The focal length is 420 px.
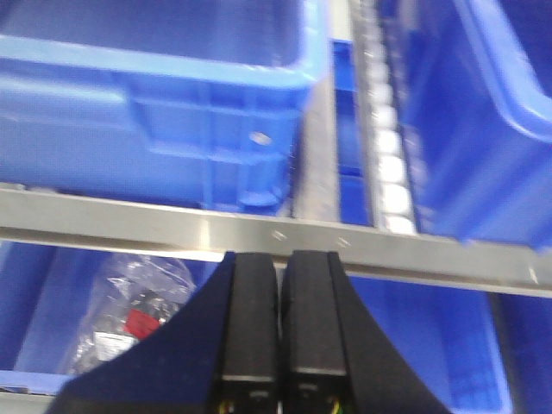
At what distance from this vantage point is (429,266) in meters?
0.390

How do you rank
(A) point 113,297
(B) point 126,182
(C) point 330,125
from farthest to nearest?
(A) point 113,297
(C) point 330,125
(B) point 126,182

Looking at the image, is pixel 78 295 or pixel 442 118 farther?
pixel 78 295

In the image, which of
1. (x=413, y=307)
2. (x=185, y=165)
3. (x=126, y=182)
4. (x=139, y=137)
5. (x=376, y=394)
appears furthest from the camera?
(x=413, y=307)

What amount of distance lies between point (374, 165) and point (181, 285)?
495 mm

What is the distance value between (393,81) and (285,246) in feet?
0.850

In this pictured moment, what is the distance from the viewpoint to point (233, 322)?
3.48 inches

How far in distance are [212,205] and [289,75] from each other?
0.520 feet

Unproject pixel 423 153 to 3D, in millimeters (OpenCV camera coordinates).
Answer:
(147, -31, 400)

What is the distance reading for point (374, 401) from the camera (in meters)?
0.065

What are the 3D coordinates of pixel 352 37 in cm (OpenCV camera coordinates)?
(11.6, -20.2, 57.5)

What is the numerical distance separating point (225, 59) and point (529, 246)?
343mm

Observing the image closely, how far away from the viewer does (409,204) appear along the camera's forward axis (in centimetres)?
41.8

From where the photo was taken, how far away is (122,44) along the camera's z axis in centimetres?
45.8

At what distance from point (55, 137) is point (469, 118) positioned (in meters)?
0.291

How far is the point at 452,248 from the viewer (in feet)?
1.235

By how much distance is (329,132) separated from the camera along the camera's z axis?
1.328 feet

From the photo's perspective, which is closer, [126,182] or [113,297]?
[126,182]

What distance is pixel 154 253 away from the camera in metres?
0.433

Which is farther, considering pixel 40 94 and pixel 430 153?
pixel 430 153

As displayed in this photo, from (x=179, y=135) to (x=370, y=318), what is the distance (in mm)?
229

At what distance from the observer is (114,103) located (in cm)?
24.5

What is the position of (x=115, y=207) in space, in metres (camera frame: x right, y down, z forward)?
(-0.127, 0.017, 0.357)
